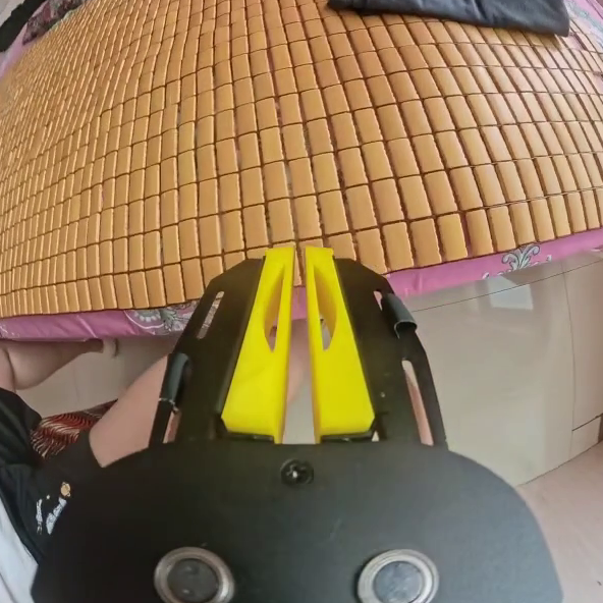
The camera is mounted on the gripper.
Input: How far does point (218, 91) lie from the point of view of this shot?
a: 14.7 centimeters b: 26.1 centimeters c: 46.5 centimeters
Output: b
Input: Point (449, 172) — depth?
a: 22.0 centimeters b: 39.2 centimeters c: 70.1 centimeters d: 125.2 centimeters
Output: a
Input: Does point (228, 366) lie farther from the camera than point (185, 84)?
a: Yes b: No
Output: b
Input: Along the viewing direction, how far away is point (409, 205)?
a: 43.4 centimeters b: 22.9 centimeters
Output: b
Input: Tell me the distance from the camera to point (486, 142).
a: 10.0 centimeters b: 21.0 centimeters
Output: b
Input: how far away is point (209, 487) from the camera in this shot
a: 7.1 centimeters b: 4.7 centimeters c: 3.2 centimeters
Output: b
Input: Measure how far point (209, 487) and point (185, 84) are from each other.
a: 18.6 centimeters b: 39.6 centimeters
Output: b
